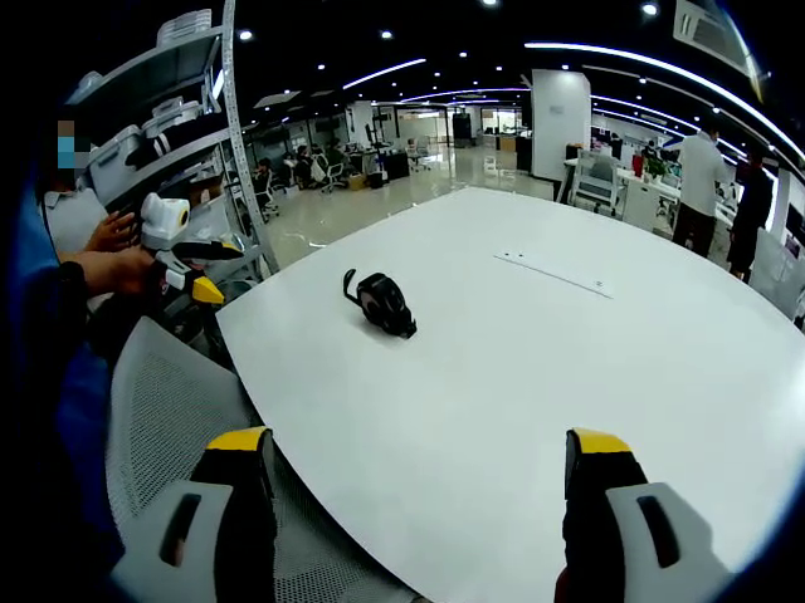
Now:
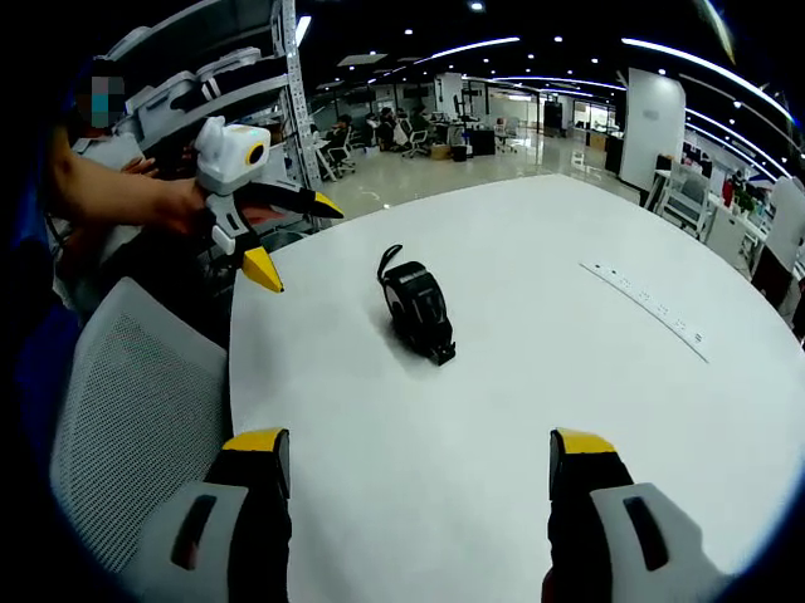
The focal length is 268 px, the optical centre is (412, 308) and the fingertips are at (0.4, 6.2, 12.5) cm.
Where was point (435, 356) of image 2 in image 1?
[404, 333]
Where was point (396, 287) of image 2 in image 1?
[370, 290]
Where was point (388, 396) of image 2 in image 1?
[375, 371]
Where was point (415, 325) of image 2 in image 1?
[387, 315]
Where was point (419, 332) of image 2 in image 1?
[391, 319]
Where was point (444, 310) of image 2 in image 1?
[403, 301]
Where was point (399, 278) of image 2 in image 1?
[371, 284]
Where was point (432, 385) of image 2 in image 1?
[406, 354]
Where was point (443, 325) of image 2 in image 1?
[404, 311]
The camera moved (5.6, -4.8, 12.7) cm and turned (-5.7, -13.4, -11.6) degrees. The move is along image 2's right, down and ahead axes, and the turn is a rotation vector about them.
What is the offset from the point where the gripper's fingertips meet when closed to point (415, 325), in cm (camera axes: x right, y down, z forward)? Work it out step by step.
Match in image 1: (387, 315)
Lens distortion: small
Corrected for the turn = (387, 315) rotated by (5.7, 13.4, 11.6) degrees = (451, 290)
Parallax in x = 451 - 415 = 36 px
Pixels from centre = 451 - 412 = 39 px
Depth = (focal length * move right - pixels from centre * move ahead) / parallax = (268 * 5.6 - 39 * 12.7) / 36 = (1500.8 - 495.3) / 36 = 1005.5 / 36 = 27.9 cm
Right of the camera = (x - centre x) * depth / focal length = (415 - 412) * 27.9 / 268 = 0.3 cm
Down from the camera = (y - centre y) * depth / focal length = (325 - 308) * 27.9 / 268 = 1.8 cm
Offset = (right, down, depth) - fingertips = (0.3, 1.8, 27.9) - (0.4, 6.2, 12.5) = (-0.1, -4.4, 15.4) cm
If I closed now, would that point be between the fingertips? no
